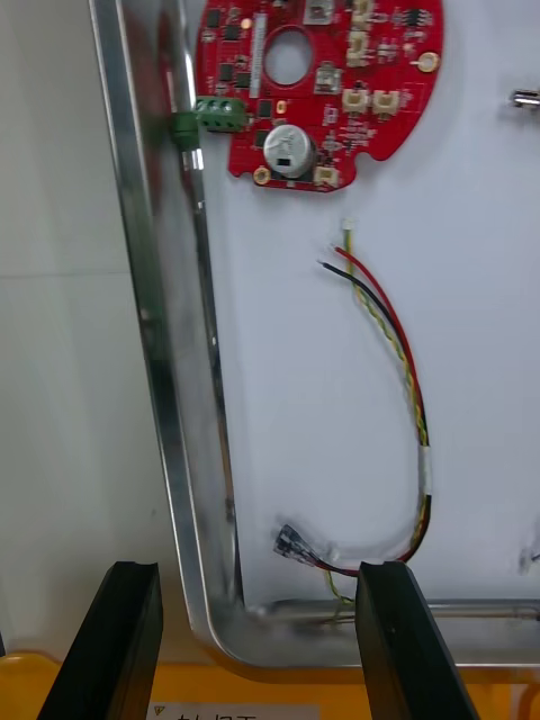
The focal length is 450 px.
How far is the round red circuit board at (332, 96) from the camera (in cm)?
16.6
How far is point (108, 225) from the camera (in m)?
0.192
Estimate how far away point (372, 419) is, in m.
0.202
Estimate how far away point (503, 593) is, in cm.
22.0
